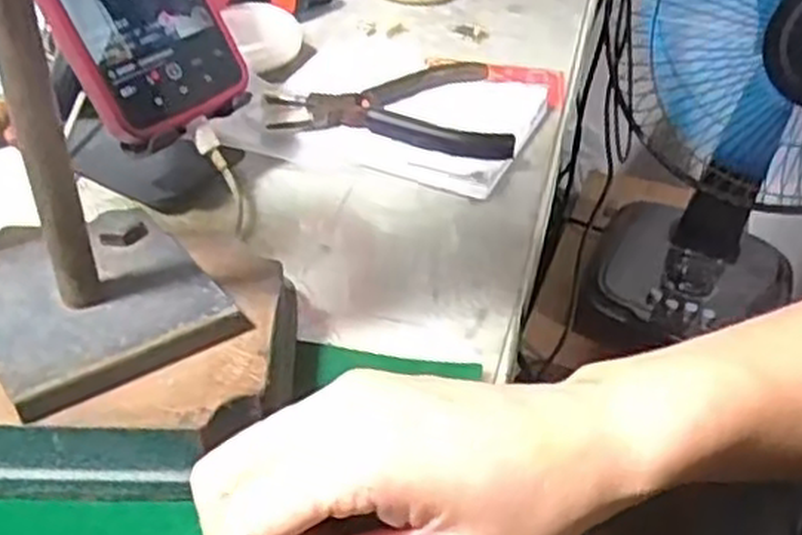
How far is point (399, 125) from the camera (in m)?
0.450
